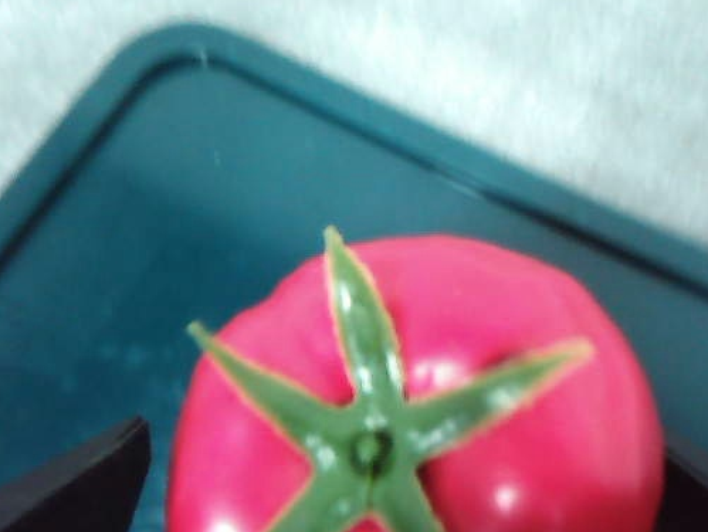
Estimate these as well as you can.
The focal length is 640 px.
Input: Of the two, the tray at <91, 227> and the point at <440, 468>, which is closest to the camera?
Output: the point at <440, 468>
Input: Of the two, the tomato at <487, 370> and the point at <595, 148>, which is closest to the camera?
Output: the tomato at <487, 370>
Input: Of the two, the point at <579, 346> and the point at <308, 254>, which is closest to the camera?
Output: the point at <579, 346>
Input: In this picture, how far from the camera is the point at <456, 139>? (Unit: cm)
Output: 16.9cm
